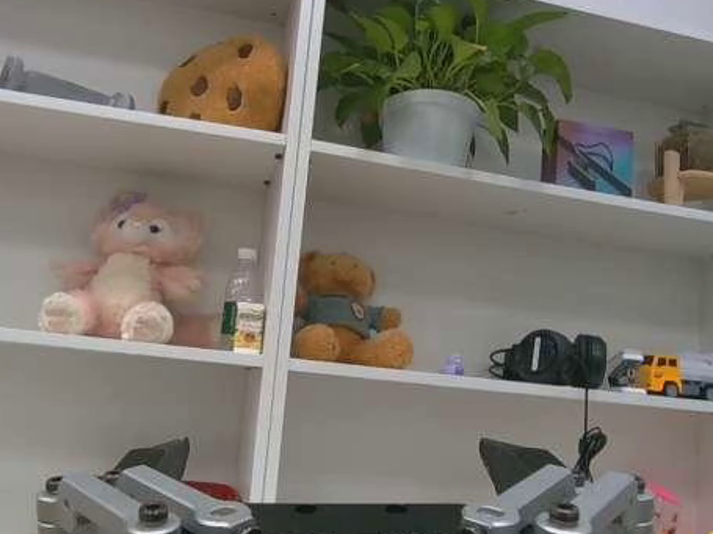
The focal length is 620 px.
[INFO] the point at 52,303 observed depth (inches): 34
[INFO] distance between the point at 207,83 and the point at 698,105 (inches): 43
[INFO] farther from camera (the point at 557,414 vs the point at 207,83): point at 557,414
